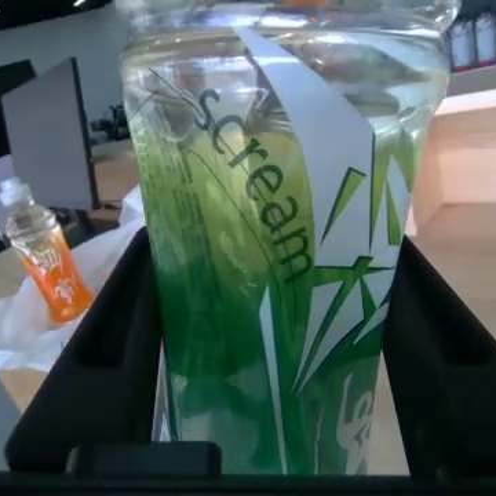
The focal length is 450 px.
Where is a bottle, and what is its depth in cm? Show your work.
Position in the image: (36, 236)
Opposite edges: (21, 258), (63, 237)
Apparent size = sqrt((63 - 21)**2 + (258 - 237)**2) = 47 px
True size ~ 6.2 cm
Distance = focal length * true size / apparent size = 450 * 6.2 / 47 = 59.4 cm
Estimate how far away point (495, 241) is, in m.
0.50
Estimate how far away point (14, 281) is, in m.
0.87
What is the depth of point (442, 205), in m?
0.61
